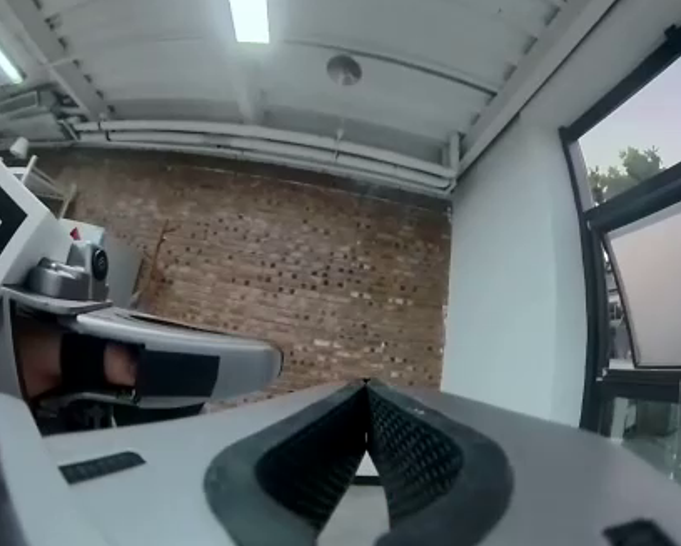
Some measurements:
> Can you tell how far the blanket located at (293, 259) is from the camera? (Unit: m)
The camera can't see the blanket from here.
> Report the depth value at the brick wall located at (289, 284). (Unit: m)
1.97 meters
